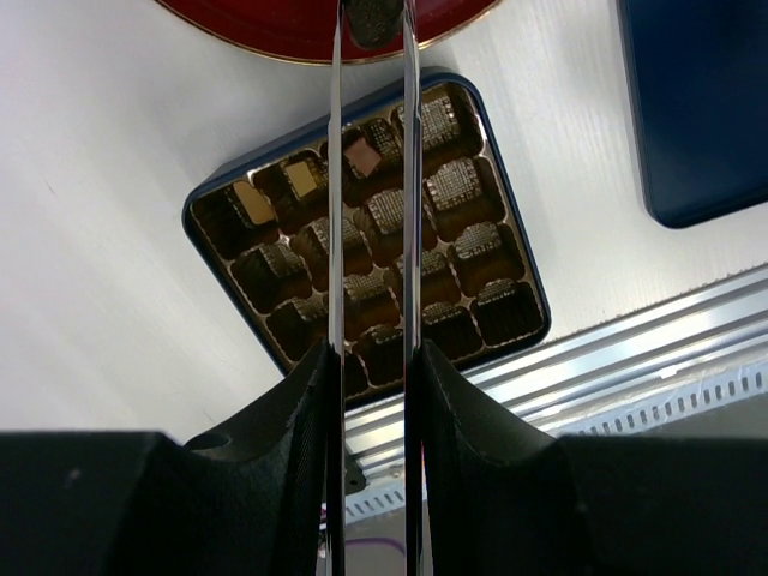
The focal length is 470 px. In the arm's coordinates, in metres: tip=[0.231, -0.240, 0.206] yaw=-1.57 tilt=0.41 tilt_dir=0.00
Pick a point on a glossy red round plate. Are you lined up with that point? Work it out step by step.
Glossy red round plate: at (292, 30)
Going straight down, the gripper lands at: (375, 199)
Error right in the picture ≈ -0.049 m
Error up in the picture ≈ 0.095 m
Picture right, in the arm's axes = (cos(yaw), sin(yaw)) = (cos(-1.57), sin(-1.57)) = (0.001, -1.000)
Picture up, in the arm's axes = (-sin(yaw), cos(yaw)) = (1.000, 0.001)
Move = error right × picture right + error up × picture up = -0.049 × (0.001, -1.000) + 0.095 × (1.000, 0.001) = (0.095, 0.049) m
New position = tip + move = (0.231, -0.240) + (0.095, 0.049) = (0.326, -0.191) m
Distance to move = √(0.095² + 0.049²) = 0.107 m
Lined up (within 0.02 m)? 0.107 ≥ 0.02, so no
